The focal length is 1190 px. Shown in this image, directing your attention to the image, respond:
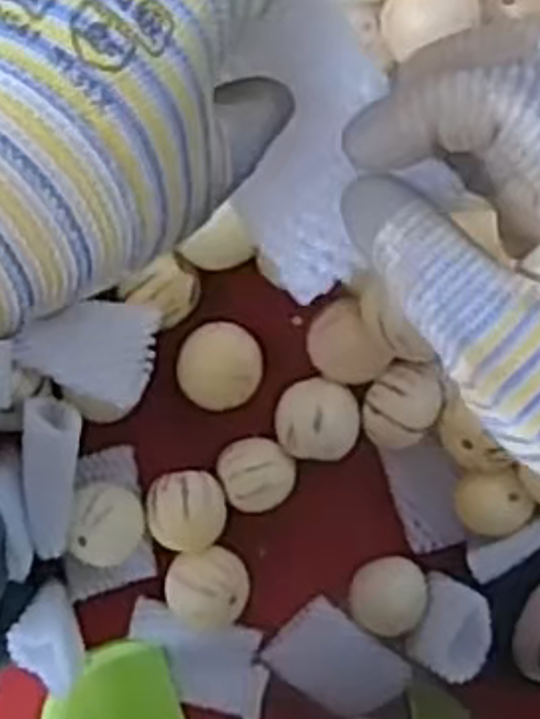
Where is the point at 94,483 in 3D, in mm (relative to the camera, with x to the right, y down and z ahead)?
(-105, 74, 706)

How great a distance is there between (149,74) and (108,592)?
56.1 cm

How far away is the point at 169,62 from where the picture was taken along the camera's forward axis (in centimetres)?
23.8

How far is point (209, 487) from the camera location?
720mm

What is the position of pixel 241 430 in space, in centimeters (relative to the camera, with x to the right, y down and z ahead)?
(-1.8, 4.4, 74.0)

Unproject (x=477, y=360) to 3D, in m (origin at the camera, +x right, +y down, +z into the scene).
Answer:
(0.052, 0.000, 0.301)

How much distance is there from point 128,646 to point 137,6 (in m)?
0.589

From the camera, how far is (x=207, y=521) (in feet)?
2.362

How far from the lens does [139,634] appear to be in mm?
757

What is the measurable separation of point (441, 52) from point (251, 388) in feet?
1.400

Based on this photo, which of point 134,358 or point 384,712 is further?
point 384,712

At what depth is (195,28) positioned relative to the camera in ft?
0.790

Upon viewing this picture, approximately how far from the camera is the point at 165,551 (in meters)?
0.750

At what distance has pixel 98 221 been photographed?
0.237 meters

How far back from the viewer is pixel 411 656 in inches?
30.57

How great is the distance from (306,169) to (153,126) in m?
0.093

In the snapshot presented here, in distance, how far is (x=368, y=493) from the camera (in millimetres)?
773

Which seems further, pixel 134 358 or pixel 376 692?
pixel 376 692

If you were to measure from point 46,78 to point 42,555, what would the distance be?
508mm

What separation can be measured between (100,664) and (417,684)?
0.206 meters
